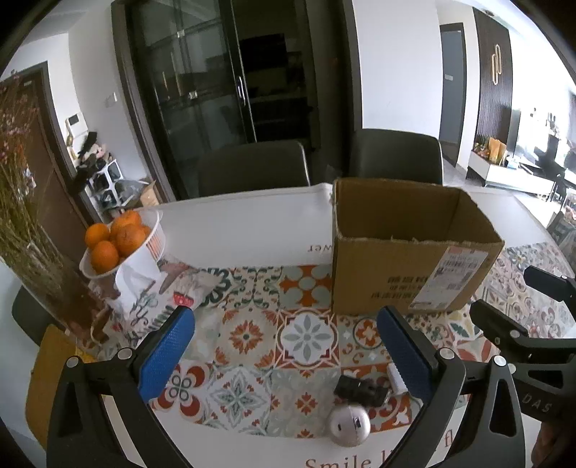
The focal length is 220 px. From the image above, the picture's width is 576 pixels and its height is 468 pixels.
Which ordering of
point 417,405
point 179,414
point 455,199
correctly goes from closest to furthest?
point 417,405
point 179,414
point 455,199

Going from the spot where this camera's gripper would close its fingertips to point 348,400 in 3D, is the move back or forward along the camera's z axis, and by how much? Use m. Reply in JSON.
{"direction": "forward", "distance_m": 0.089}

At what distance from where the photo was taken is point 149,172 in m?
1.46

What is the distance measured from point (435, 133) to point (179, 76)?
183.8cm

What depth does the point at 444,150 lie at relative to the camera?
2632mm

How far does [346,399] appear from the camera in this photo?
22.9 cm

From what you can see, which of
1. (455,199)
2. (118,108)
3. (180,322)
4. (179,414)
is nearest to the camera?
(180,322)

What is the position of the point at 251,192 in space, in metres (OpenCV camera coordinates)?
(-0.102, -0.158, 0.646)

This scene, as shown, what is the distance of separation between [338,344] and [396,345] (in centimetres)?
23.0

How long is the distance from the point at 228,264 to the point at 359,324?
276mm

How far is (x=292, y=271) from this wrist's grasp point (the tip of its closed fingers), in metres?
0.28

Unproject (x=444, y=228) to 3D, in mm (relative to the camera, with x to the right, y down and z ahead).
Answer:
(297, -31, 337)

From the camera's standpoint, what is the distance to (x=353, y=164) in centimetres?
76.3

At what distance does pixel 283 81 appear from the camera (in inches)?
49.69

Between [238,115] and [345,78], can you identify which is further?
[238,115]

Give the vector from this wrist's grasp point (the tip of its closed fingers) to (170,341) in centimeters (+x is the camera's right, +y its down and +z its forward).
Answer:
(-5.1, 0.8, -4.9)

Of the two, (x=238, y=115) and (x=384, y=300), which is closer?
(x=384, y=300)

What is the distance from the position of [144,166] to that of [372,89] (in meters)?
1.73

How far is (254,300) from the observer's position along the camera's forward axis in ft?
1.21

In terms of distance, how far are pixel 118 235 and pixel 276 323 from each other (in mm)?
373

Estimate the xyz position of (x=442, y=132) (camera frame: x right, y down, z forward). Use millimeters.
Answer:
(2590, -1860, 2623)

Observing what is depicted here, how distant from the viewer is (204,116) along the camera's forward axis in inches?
51.12

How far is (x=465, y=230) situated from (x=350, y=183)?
8.51 inches

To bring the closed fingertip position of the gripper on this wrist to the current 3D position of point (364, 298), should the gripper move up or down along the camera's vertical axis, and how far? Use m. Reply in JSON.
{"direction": "down", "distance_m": 0.039}

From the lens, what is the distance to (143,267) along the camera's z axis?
0.964ft

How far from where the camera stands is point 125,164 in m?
1.39

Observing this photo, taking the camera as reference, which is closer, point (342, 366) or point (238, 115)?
point (342, 366)
